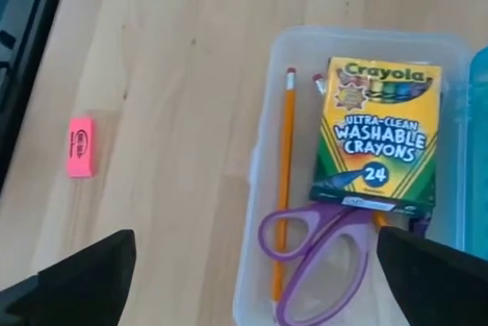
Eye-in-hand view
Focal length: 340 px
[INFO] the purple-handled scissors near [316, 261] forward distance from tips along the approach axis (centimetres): 9.5
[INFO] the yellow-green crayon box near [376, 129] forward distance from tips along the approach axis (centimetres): 11.4
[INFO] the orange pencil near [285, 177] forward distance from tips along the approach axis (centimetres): 14.1
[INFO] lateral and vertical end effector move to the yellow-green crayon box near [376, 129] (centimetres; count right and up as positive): (8.3, 1.5)
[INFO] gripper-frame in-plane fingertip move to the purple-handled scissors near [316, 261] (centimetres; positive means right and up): (4.9, -6.8)
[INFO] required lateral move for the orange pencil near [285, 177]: right
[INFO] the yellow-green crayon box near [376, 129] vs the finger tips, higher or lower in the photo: higher
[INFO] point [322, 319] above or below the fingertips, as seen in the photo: below
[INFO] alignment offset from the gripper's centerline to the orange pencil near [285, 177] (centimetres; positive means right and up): (3.3, -2.6)
